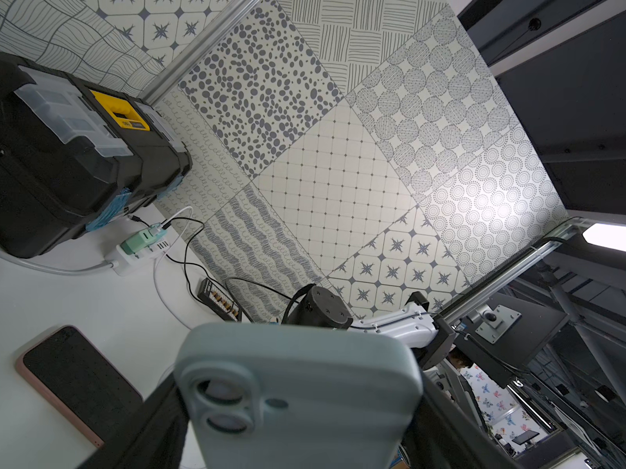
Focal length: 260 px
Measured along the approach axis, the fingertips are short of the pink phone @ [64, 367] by 141 mm.
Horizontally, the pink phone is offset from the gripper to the left.
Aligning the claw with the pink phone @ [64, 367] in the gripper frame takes 267 mm left and 183 mm down.
